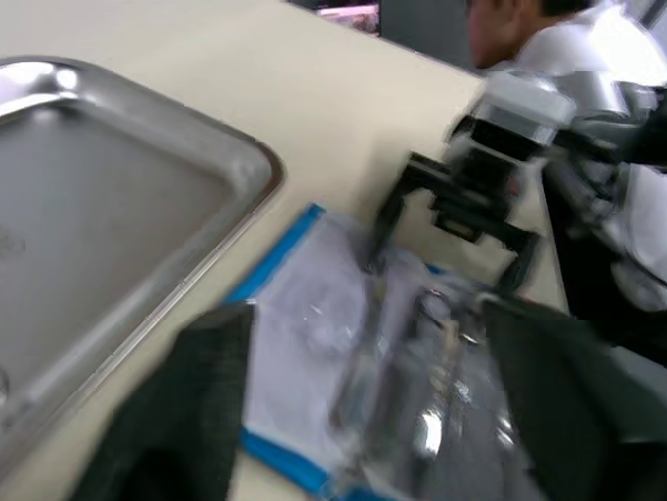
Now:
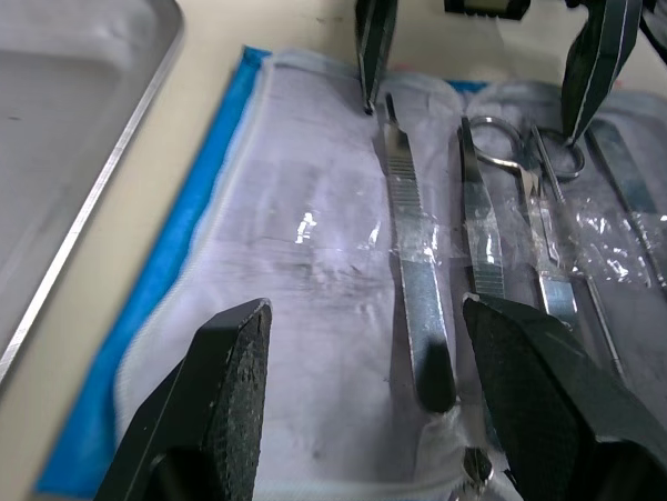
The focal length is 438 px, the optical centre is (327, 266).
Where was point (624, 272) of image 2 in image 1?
[474, 404]
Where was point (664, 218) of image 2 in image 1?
hidden
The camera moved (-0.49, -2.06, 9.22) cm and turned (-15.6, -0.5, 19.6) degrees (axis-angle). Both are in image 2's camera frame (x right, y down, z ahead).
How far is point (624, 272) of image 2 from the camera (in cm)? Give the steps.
Same point in image 1: (474, 404)
Lens distortion: small
Corrected for the turn = (474, 404) rotated by (15.6, 0.5, -19.6) degrees = (490, 227)
Shift in x = 490 - 624 = -134 px
Pixels from centre = 490 - 327 = 163 px
Depth = (focal length * move right - pixels from centre * move ahead) / shift = (438 * (-0.49) - 163 * 9.22) / (-134) = (-214.62 - 1502.86) / (-134) = -1717.48 / (-134) = 12.8 cm
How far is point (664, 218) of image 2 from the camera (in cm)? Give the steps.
Same point in image 1: hidden, so can't triangulate
Depth by eye ~ 14.0 cm
